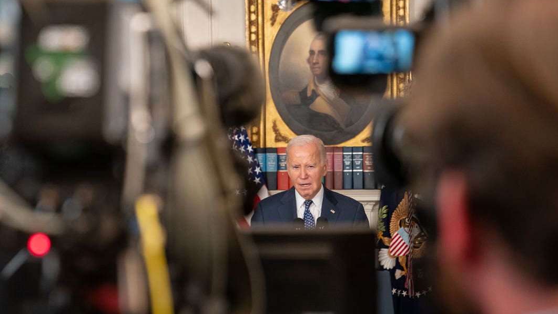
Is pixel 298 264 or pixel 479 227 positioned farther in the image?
pixel 298 264

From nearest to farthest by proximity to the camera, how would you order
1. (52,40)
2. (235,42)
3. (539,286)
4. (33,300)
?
(539,286) → (52,40) → (33,300) → (235,42)

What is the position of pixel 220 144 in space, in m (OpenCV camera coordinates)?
(-0.09, -0.02, 1.10)

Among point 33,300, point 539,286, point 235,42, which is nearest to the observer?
point 539,286

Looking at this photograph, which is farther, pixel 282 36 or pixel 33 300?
pixel 282 36

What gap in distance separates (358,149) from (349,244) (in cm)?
478

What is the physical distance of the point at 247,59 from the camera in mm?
1232

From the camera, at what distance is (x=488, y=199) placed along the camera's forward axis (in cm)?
58

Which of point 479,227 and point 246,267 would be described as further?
point 246,267

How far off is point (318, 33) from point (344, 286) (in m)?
0.49

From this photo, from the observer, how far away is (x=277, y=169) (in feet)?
19.5

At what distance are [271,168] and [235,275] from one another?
4.79 m

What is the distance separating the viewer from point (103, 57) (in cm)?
99

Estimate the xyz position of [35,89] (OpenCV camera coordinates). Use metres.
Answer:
(-0.34, -0.10, 1.00)

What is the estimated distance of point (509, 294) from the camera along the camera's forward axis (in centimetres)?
59

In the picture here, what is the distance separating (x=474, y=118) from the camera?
56cm

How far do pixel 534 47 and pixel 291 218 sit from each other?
3214 millimetres

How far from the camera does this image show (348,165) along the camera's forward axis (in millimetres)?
5982

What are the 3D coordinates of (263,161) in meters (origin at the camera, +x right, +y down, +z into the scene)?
(-0.13, 0.03, 5.92)

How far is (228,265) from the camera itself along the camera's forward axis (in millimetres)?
1112

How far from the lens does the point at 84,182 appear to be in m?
1.04

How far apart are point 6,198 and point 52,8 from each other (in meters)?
0.29

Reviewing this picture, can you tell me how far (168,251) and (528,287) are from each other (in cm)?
62
